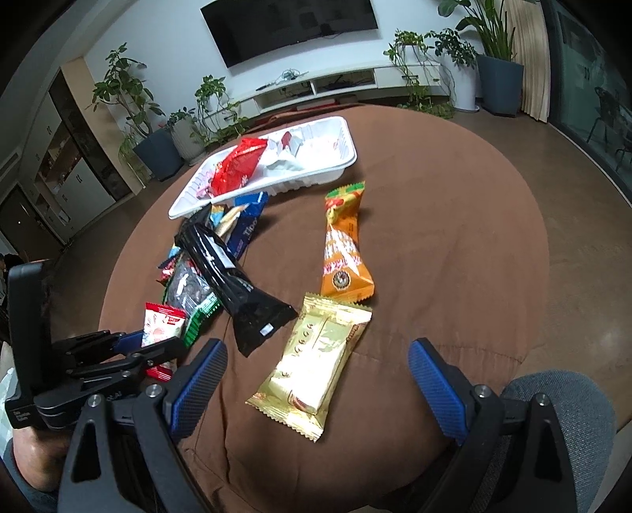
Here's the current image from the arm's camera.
Where along the depth axis is pixel [281, 478], counting from the camera, in cm?
Answer: 11.0
How much distance separates the camera from the orange packet at pixel [343, 245], in cm?
Answer: 18.2
Camera distance of the gold-wrapped bar at pixel [316, 354], in cm?
Answer: 14.5
Estimate the camera's range to pixel [316, 307]. I need it in cm.
Answer: 16.8
I want to know how far pixel [453, 226] is from the camera. I need it in cm.
Answer: 19.2
Pixel [309, 296] or pixel [326, 191]: which one is nearer the camera?
Answer: pixel [309, 296]
